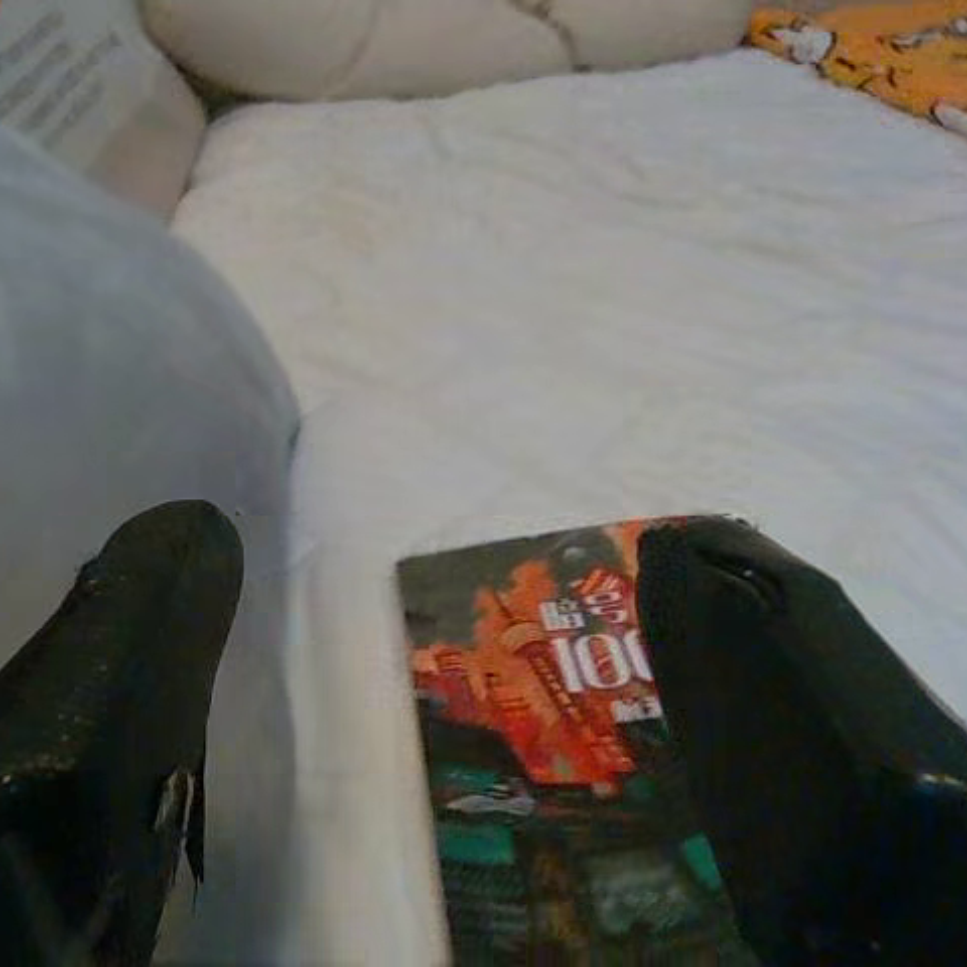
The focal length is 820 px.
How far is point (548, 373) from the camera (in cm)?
48.7
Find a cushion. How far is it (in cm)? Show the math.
Position in the image: (277, 49)
Edge pixels: (166, 50), (724, 50)
Span in pixels = 724 - 166 = 558 px
Real span ≈ 69.2 cm
Distance from the camera = focal length × real span / span in pixels = 820 × 69.2 / 558 = 101.7 cm
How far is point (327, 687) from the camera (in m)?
0.322
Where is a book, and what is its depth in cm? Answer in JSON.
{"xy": [573, 847], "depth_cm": 26.3}
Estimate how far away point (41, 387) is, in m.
0.218
